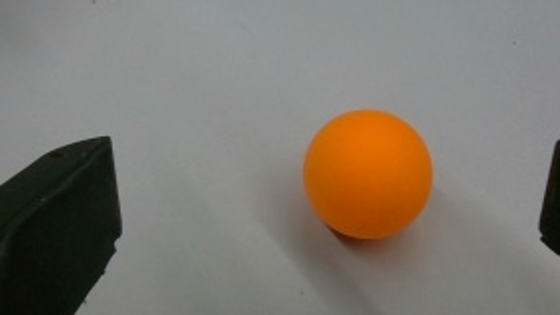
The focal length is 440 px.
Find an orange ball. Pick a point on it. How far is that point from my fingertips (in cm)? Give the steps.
Where the fingertips would meet: pixel (326, 151), depth ≈ 11.2 cm
Orange ball: pixel (368, 173), depth ≈ 12.1 cm
Forward = object depth - fingertip depth = 12.1 - 11.2 = 0.9 cm
Right of the fingertips ≈ 1.2 cm
Down from the fingertips ≈ 0.7 cm
Straight-line distance = √(forward² + right² + down²) = √(0.9² + 1.2² + 0.7²) = 1.7 cm
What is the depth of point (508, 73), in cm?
20.1
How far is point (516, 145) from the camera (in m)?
0.17
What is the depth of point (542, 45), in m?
0.21
